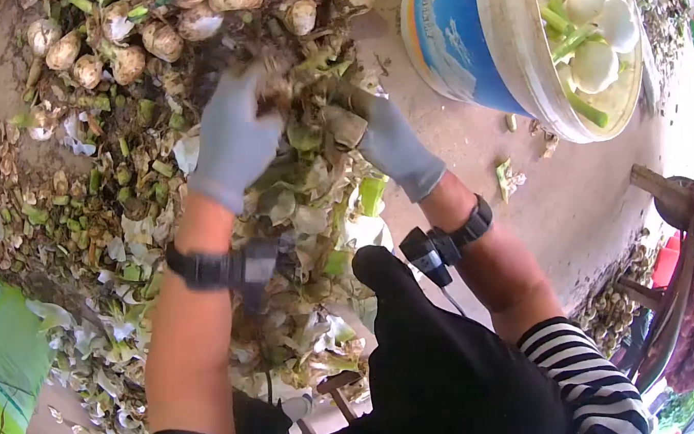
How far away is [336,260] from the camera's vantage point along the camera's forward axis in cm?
42.0

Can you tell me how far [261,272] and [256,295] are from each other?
0.376 ft

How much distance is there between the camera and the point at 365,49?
0.386 metres

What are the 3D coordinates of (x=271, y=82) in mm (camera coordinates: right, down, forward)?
(-71, -128, 276)

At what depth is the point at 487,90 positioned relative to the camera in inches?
11.73

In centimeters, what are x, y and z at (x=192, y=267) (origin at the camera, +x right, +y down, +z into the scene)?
(-12.9, 4.7, 24.3)

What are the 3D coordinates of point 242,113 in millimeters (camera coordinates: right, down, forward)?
(-89, -88, 250)

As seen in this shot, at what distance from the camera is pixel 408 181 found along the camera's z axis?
291 mm

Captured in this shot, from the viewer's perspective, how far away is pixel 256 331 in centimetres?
38.5

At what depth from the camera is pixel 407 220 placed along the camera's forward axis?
51.4 centimetres

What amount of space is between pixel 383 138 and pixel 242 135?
0.416 ft

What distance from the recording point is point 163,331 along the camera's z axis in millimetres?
236

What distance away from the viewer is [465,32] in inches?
10.08

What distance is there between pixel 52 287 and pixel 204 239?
463 mm

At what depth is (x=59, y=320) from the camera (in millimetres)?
381

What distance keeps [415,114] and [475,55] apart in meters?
0.190

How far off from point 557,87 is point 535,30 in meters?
0.048
